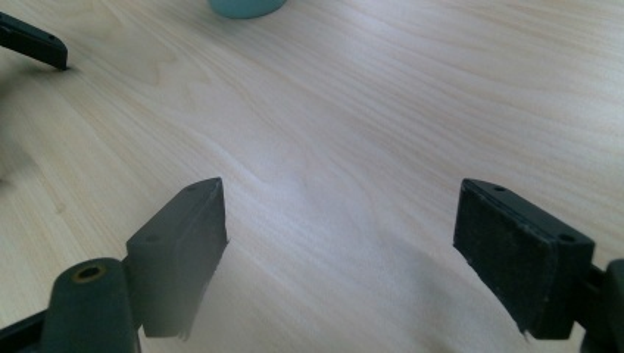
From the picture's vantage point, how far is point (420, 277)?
0.424ft

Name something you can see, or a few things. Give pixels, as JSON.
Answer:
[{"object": "cup", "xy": [246, 6]}]

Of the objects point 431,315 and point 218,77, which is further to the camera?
point 218,77

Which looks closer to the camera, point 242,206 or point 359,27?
point 242,206

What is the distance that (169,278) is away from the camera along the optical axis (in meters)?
0.065

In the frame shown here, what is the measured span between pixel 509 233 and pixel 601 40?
18.4 centimetres

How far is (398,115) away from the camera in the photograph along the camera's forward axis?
173mm

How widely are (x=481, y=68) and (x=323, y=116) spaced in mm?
96

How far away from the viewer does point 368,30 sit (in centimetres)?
21.1

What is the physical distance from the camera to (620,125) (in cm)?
15.3

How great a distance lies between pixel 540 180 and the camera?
144 millimetres

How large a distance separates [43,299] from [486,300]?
0.190 metres

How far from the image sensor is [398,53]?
0.197 m

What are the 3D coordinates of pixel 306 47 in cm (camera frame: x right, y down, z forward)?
(-0.3, -8.4, 21.0)

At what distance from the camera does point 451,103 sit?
0.564ft

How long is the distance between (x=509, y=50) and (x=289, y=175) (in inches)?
5.87

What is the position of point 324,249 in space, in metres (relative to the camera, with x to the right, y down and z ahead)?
(0.006, 0.032, 0.140)

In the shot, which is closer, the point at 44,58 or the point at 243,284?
the point at 243,284
